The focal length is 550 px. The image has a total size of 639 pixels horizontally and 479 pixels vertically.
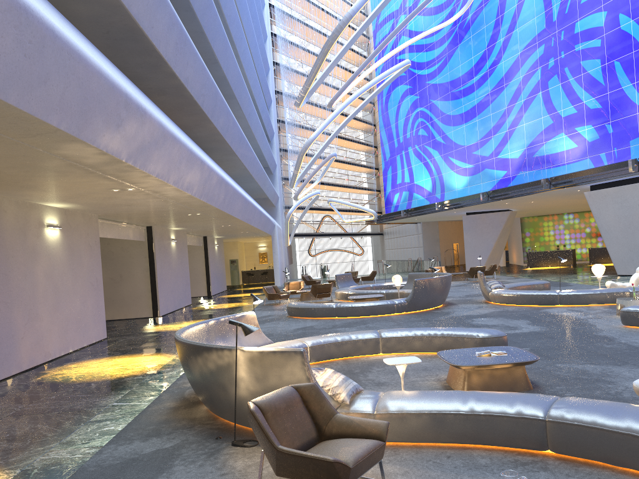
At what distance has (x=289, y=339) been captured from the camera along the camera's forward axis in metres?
12.7

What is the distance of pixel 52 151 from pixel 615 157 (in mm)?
23746

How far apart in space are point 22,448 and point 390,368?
17.0 ft

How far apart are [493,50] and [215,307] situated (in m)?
21.5

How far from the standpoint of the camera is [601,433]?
4435mm

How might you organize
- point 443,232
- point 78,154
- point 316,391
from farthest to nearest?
point 443,232, point 78,154, point 316,391

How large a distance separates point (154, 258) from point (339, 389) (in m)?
16.7

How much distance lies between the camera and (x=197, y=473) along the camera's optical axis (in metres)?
4.97

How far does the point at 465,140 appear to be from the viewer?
3483 centimetres

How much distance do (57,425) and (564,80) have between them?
26966 mm

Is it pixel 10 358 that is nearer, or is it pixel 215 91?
pixel 10 358

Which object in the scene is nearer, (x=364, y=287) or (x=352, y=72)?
(x=364, y=287)

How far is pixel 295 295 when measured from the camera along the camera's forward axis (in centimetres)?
2719

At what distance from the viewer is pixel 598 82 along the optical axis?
2469 centimetres

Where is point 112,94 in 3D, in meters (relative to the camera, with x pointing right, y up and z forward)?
(-2.58, 2.05, 6.91)

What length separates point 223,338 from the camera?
29.1 ft

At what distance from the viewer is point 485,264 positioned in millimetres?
37556

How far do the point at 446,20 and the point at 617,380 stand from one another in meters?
33.7

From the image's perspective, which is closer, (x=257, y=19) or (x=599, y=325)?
(x=599, y=325)

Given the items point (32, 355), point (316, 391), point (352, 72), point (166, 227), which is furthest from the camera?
point (352, 72)

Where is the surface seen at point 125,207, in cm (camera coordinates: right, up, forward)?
(-494, 130, 1405)

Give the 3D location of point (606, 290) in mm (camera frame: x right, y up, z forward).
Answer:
(7671, -855, 14796)

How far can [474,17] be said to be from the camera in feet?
108
